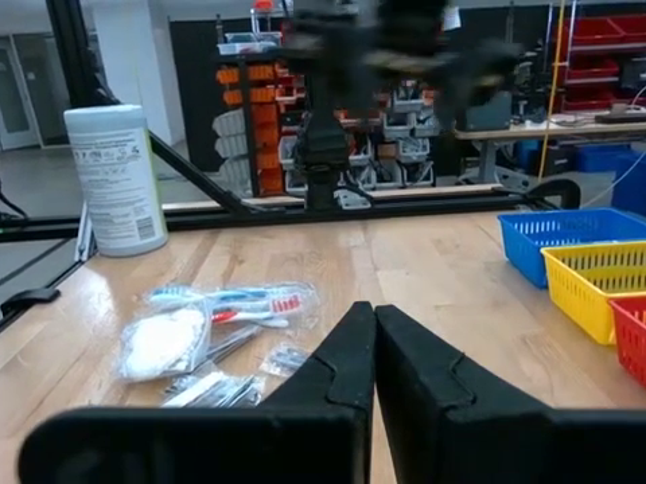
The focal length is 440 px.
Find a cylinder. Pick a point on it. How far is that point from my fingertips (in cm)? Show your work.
Where the fingertips would meet: pixel (370, 318), depth: about 10.9 cm
Cylinder: pixel (116, 180), depth: about 60.3 cm
Forward = object depth - fingertip depth = 60.3 - 10.9 = 49.4 cm
Right of the fingertips: about -30.5 cm
Down from the fingertips: about -10.7 cm
Total distance = sqrt(forward^2 + right^2 + down^2) = sqrt(49.4^2 + (-30.5)^2 + (-10.7)^2) = 59.0 cm
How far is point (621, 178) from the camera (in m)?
2.94
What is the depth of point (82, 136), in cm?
57.9
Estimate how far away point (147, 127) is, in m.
0.64
